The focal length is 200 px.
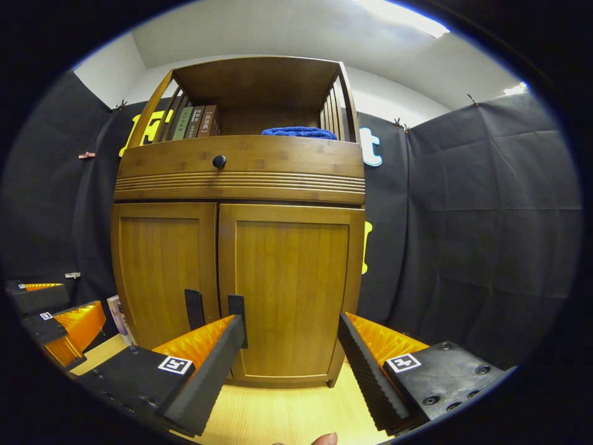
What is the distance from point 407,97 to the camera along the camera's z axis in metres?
1.266

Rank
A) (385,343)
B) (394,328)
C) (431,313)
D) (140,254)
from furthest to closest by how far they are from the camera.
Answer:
1. (394,328)
2. (431,313)
3. (140,254)
4. (385,343)

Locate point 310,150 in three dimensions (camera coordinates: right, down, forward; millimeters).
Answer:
(29, -162, 371)

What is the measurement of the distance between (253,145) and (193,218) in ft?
0.648

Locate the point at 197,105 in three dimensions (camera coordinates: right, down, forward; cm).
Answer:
(-43.4, -60.0, 65.8)

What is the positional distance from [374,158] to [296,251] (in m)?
0.988

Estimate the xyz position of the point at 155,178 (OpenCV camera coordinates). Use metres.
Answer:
(-0.287, -0.104, 0.324)

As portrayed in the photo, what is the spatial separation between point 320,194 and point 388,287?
1034 millimetres

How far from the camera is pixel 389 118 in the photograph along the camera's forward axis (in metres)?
1.183

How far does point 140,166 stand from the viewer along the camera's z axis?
1.045 feet

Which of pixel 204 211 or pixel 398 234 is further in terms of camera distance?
pixel 398 234

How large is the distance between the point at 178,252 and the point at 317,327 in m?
0.329

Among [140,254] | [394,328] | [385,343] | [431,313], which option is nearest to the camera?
[385,343]

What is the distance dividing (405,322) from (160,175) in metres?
1.412

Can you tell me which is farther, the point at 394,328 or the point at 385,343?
the point at 394,328

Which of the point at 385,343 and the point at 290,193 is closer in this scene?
the point at 385,343

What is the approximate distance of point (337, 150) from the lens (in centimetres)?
37.8

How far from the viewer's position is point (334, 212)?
1.184 feet

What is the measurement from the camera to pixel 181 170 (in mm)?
333

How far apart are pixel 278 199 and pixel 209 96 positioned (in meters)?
0.691

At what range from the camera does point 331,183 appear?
368 millimetres

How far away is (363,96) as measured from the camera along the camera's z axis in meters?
1.158

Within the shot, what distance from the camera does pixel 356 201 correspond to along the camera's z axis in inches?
14.56
